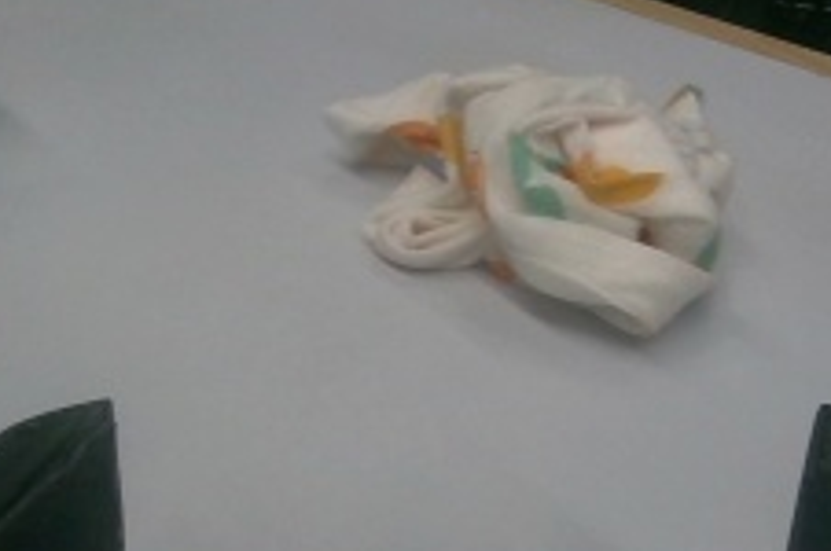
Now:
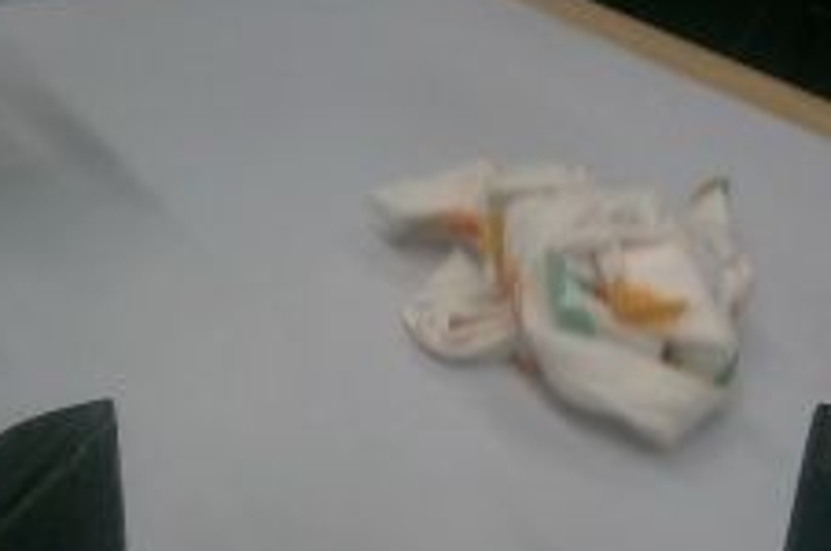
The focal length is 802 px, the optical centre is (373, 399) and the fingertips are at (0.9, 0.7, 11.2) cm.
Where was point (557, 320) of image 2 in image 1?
[523, 204]
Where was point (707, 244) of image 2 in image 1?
[682, 130]
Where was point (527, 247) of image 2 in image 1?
[488, 133]
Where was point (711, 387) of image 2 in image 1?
[693, 268]
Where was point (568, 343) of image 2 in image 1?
[537, 226]
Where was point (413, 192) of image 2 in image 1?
[367, 107]
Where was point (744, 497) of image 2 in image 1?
[736, 386]
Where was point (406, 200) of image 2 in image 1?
[360, 114]
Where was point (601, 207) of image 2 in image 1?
[565, 93]
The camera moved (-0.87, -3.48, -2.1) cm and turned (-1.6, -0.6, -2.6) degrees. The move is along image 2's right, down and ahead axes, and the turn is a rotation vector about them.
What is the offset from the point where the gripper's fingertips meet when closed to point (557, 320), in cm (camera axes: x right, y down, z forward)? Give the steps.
Match in image 1: (523, 204)
Lens distortion: small
Corrected for the turn = (523, 204) rotated by (1.6, 0.6, 2.6) degrees = (542, 187)
Disparity in y = 187 − 320 = -133 px
Pixels from centre = 187 − 399 = -212 px
Depth = (focal length × move down − pixels from centre × move ahead) / disparity = (802 × (-3.48) − (-212) × (-2.1)) / (-133) = (-2790.96 − 445.2) / (-133) = -3236.16 / (-133) = 24.3 cm
Right of the camera = (x − centre x) × depth / focal length = (557 − 373) × 24.3 / 802 = 5.6 cm
Down from the camera = (y − centre y) × depth / focal length = (320 − 399) × 24.3 / 802 = -2.4 cm
Offset = (right, down, depth) − fingertips = (5.6, -2.4, 24.3) − (0.9, 0.7, 11.2) = (4.7, -3.1, 13.1) cm
If I closed now, would that point be between the fingertips? no
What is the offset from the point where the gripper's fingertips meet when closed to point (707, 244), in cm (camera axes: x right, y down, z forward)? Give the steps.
Match in image 1: (682, 130)
Lens distortion: small
Corrected for the turn = (682, 130) rotated by (1.6, 0.6, 2.6) degrees = (707, 118)
Disparity in y = 118 − 244 = -126 px
Pixels from centre = 118 − 399 = -281 px
Depth = (focal length × move down − pixels from centre × move ahead) / disparity = (802 × (-3.48) − (-281) × (-2.1)) / (-126) = (-2790.96 − 590.1) / (-126) = -3381.06 / (-126) = 26.8 cm
Right of the camera = (x − centre x) × depth / focal length = (707 − 373) × 26.8 / 802 = 11.2 cm
Down from the camera = (y − centre y) × depth / focal length = (244 − 399) × 26.8 / 802 = -5.2 cm
Offset = (right, down, depth) − fingertips = (11.2, -5.2, 26.8) − (0.9, 0.7, 11.2) = (10.3, -5.9, 15.6) cm
If I closed now, would that point be between the fingertips? no
